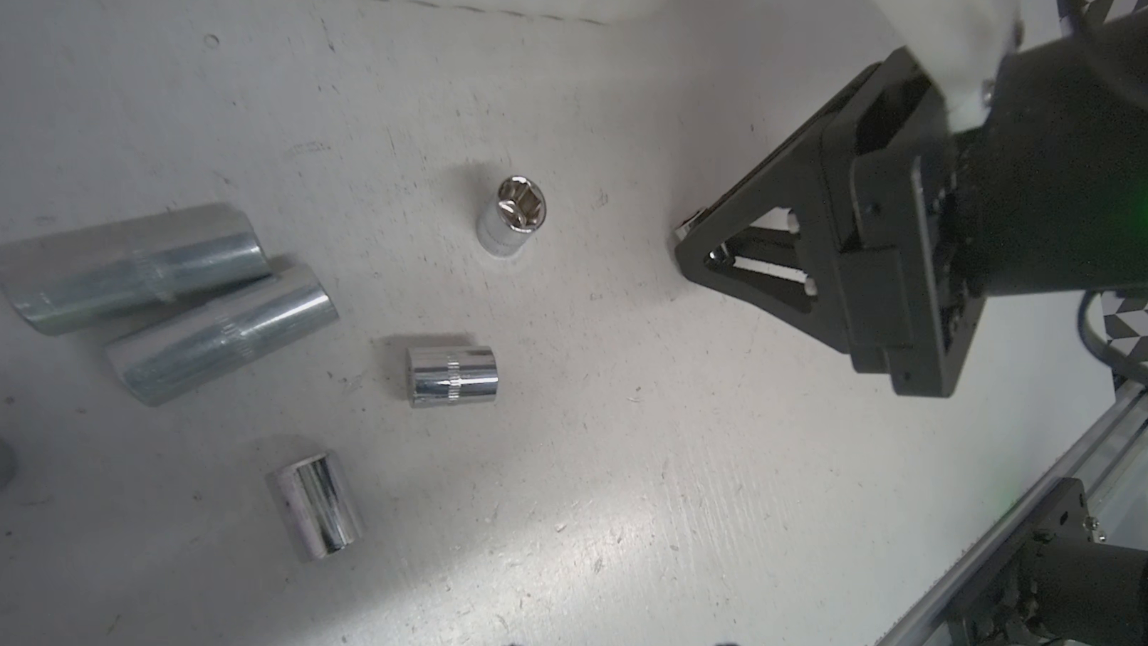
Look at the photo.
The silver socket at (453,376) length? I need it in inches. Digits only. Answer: 1.1
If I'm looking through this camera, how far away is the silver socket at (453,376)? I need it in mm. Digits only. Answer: 145
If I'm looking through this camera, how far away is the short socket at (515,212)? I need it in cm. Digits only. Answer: 15.0
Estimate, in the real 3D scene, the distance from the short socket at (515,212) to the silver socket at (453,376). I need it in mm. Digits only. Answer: 52
